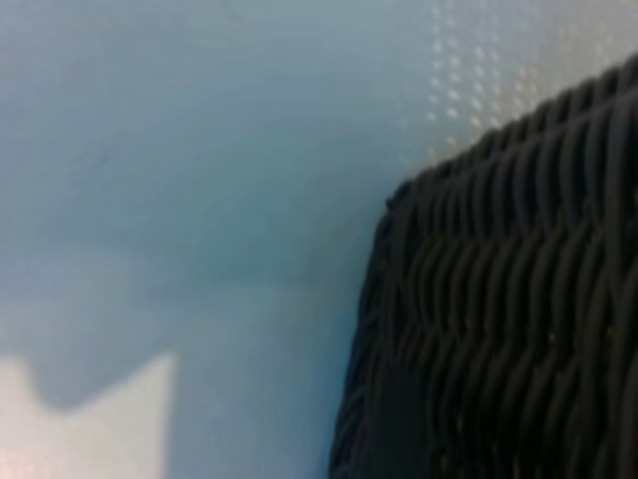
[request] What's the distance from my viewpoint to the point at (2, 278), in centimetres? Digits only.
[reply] 10.1
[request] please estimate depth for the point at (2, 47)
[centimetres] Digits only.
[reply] 9.3
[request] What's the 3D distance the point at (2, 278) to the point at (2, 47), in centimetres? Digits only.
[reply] 4.3
